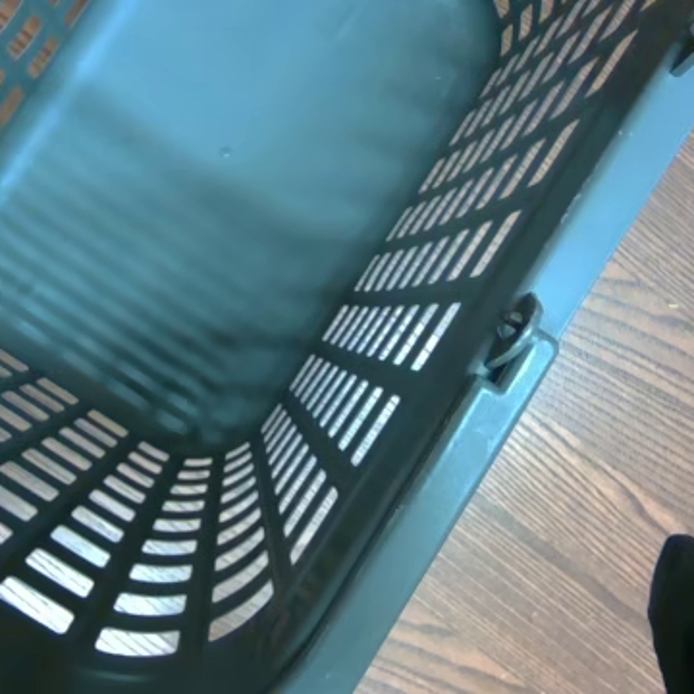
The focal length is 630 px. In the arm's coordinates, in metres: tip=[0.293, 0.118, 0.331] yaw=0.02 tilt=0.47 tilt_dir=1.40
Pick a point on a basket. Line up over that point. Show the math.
Basket: at (120, 326)
Going straight down, the gripper lands at: (264, 400)
Error right in the picture ~ -0.093 m
Error up in the picture ~ 0.048 m
Picture right, in the arm's axes = (cos(yaw), sin(yaw)) = (cos(0.02), sin(0.02)) = (1.000, 0.020)
Picture up, in the arm's axes = (-sin(yaw), cos(yaw)) = (-0.020, 1.000)
Move = error right * picture right + error up * picture up = -0.093 * (1.000, 0.020) + 0.048 * (-0.020, 1.000) = (-0.094, 0.046) m
Goal = tip + move = (0.293, 0.118) + (-0.094, 0.046) = (0.199, 0.164) m
Distance to move = sqrt((-0.094)**2 + 0.046**2) = 0.105 m
Already lined up (within 0.02 m)? 0.105 >= 0.02, so no
